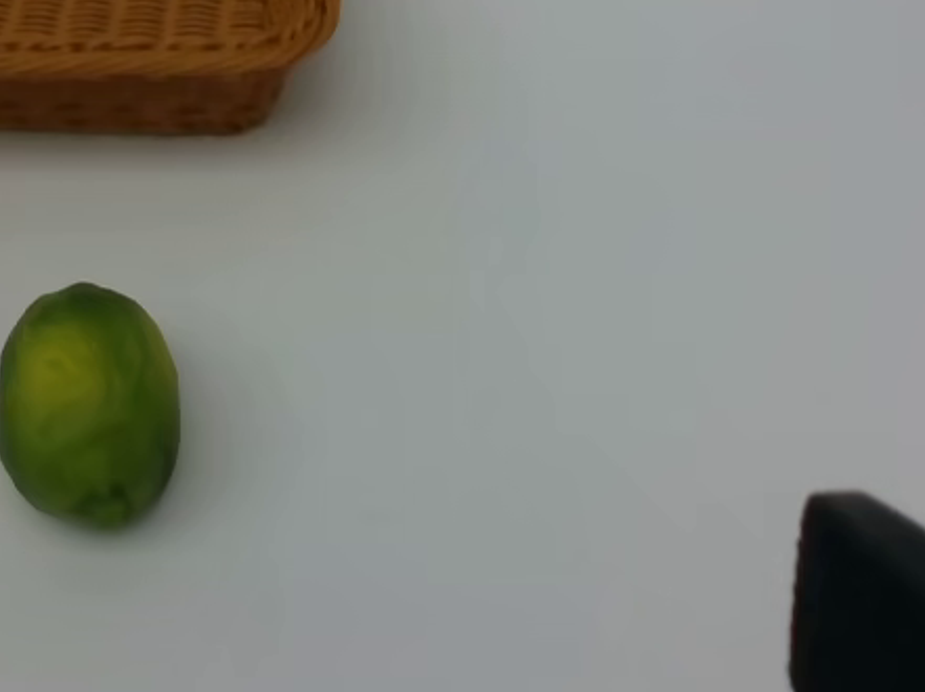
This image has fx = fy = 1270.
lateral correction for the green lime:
Left.
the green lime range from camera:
384 mm.
